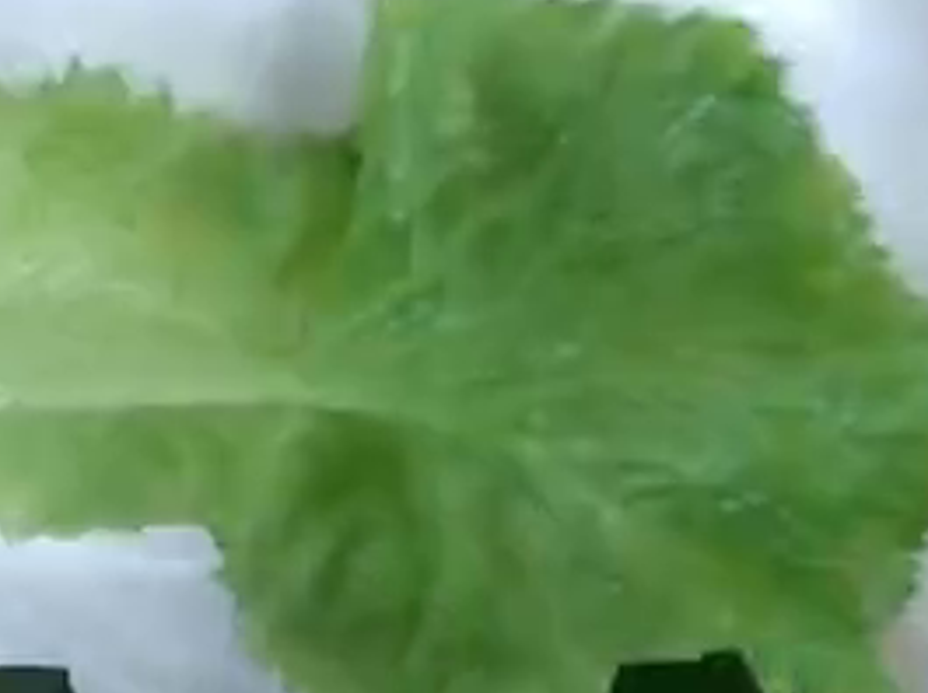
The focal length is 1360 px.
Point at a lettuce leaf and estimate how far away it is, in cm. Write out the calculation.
Position in the image: (541, 383)
Opposite edges: (5, 87), (885, 674)
Span in the image = √((885 − 5)² + (674 − 87)²) = 1058 px
Actual span ≈ 14.5 cm
Depth = focal length × actual span / span in the image = 1360 × 14.5 / 1058 = 18.6 cm
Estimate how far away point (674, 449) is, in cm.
18.4
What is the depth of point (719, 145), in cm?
17.5
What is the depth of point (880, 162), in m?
0.18
